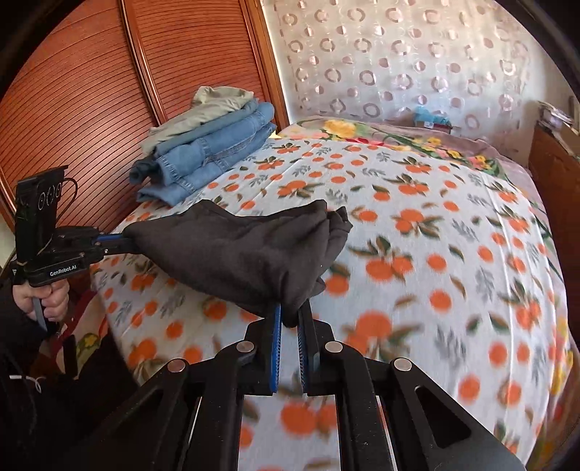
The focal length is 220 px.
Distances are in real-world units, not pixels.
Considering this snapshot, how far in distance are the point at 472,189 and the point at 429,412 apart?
342 millimetres

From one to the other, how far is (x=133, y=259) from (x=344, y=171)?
0.347 meters

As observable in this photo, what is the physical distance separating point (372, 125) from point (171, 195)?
125.3 cm

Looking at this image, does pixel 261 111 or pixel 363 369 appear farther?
pixel 261 111

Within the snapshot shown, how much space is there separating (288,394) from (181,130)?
40.9 cm

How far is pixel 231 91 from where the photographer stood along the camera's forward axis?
37.9 centimetres

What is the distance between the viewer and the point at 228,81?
35.50 inches

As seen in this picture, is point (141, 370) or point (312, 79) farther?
point (312, 79)

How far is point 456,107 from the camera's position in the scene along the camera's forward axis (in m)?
1.192

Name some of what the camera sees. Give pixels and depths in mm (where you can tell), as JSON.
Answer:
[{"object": "wooden wardrobe", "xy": [108, 73]}, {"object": "orange-print blanket", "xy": [416, 232], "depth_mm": 224}, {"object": "pants", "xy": [246, 249]}]

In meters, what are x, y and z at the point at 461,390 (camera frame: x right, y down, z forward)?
(0.129, 0.105, 0.108)

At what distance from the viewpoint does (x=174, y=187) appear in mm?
354

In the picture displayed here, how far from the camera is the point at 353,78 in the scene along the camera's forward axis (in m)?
1.528

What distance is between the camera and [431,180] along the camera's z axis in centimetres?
28.1

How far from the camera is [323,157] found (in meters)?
0.388

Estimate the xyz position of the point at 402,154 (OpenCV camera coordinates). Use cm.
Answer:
(20.6, -16.8, 35.0)

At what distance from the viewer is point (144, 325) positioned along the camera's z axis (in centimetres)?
20.5

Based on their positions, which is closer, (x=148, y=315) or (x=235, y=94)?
(x=148, y=315)
